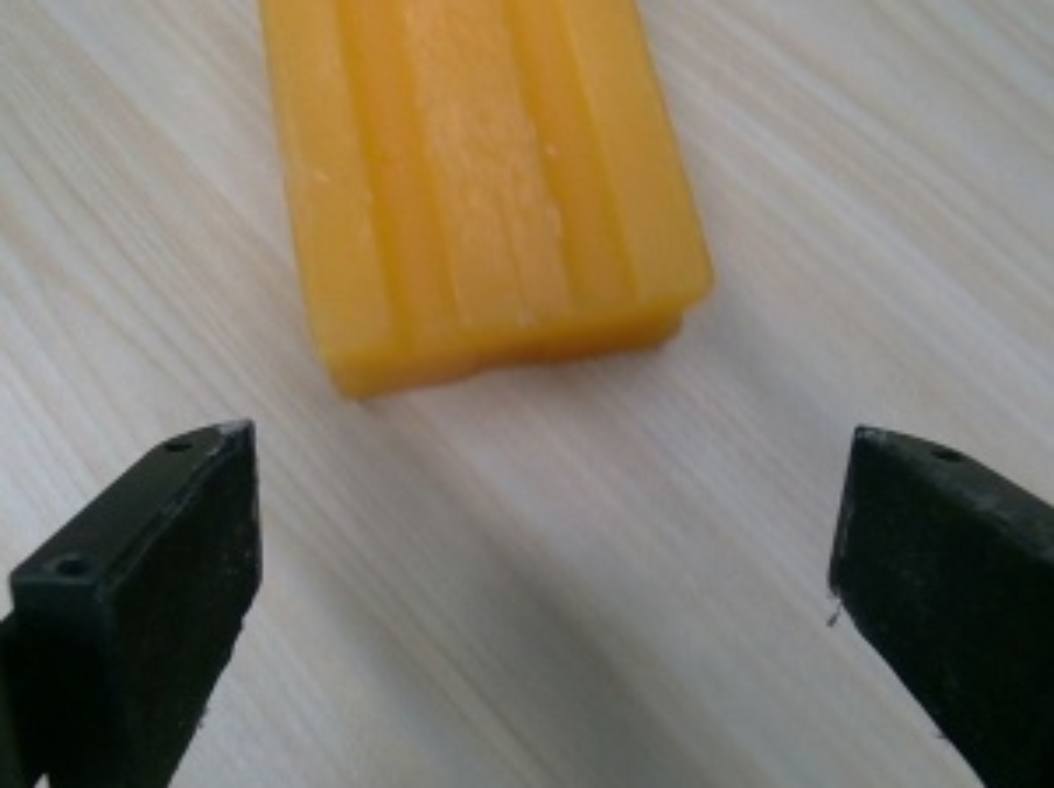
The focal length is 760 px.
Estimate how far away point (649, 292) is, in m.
0.131
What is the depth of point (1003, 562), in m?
0.070
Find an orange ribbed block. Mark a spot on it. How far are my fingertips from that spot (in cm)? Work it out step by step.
Where the fingertips would meet: at (531, 464), depth ≈ 11.2 cm
Orange ribbed block: at (495, 222), depth ≈ 13.4 cm
Ahead = object depth - fingertip depth = 13.4 - 11.2 = 2.2 cm
Right of the fingertips ≈ -0.4 cm
Down from the fingertips ≈ -4.1 cm
Straight-line distance = √(ahead² + right² + down²) = √(2.2² + (-0.4)² + (-4.1)²) = 4.7 cm
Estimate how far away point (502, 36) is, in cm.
14.2
